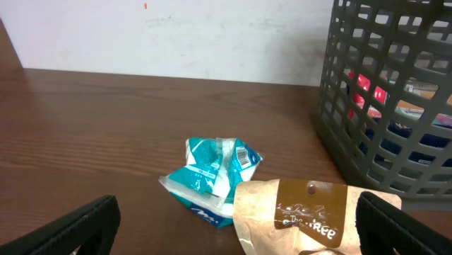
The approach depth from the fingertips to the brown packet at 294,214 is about 96 mm.
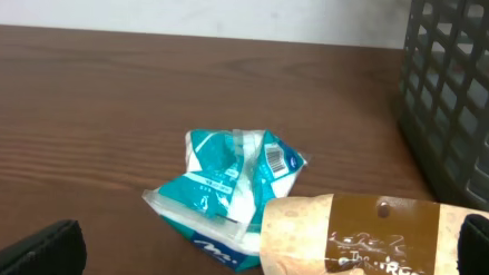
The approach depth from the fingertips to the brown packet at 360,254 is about 95 mm.
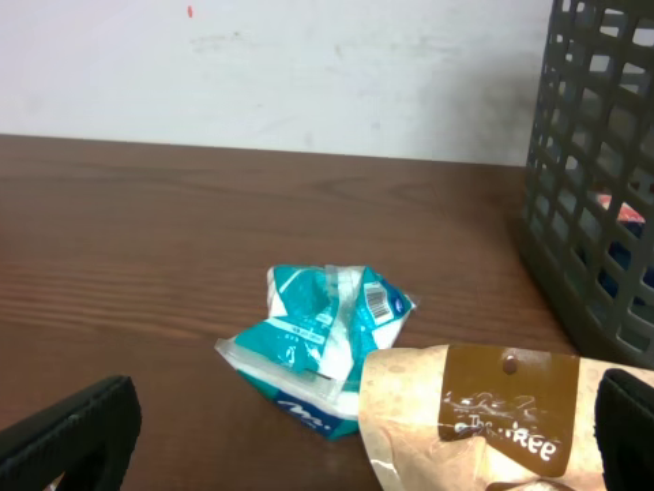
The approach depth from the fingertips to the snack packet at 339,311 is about 155 mm.
